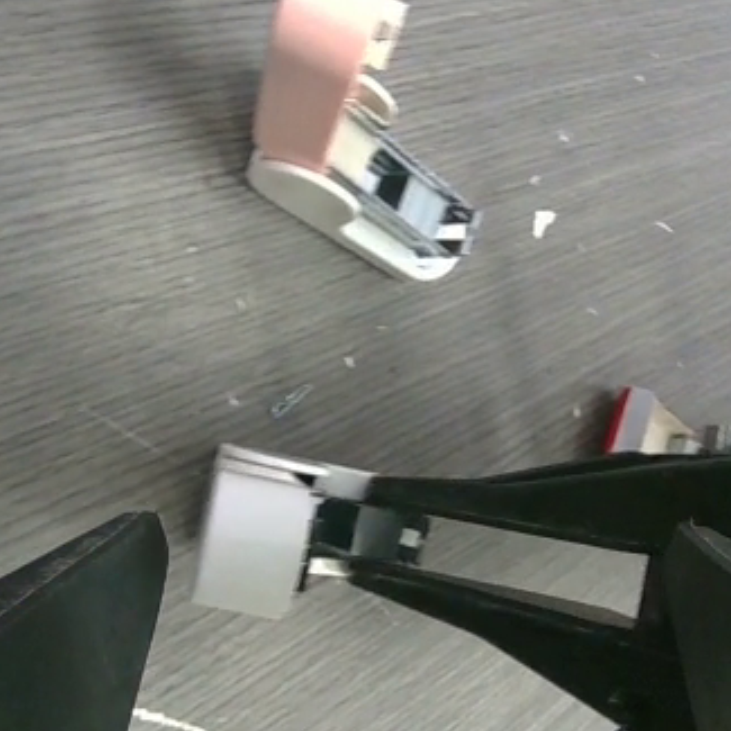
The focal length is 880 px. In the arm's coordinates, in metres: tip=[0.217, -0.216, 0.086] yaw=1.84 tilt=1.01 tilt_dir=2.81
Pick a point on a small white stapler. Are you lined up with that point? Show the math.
Small white stapler: pixel (250, 534)
Where the gripper would land if lowered vertically: (242, 489)
Error right in the image ≈ 0.001 m
Error up in the image ≈ -0.010 m
Image right, in the arm's axes = (cos(yaw), sin(yaw)) = (cos(1.84), sin(1.84)) = (-0.266, 0.964)
Image up, in the arm's axes = (-sin(yaw), cos(yaw)) = (-0.964, -0.266)
Move = error right × image right + error up × image up = 0.001 × (-0.266, 0.964) + (-0.010) × (-0.964, -0.266) = (0.009, 0.004) m
Target = tip + move = (0.217, -0.216) + (0.009, 0.004) = (0.226, -0.212) m
Length of the move = √(0.009² + 0.004²) = 0.010 m
Lined up (within 0.02 m)? 0.010 < 0.02, so yes
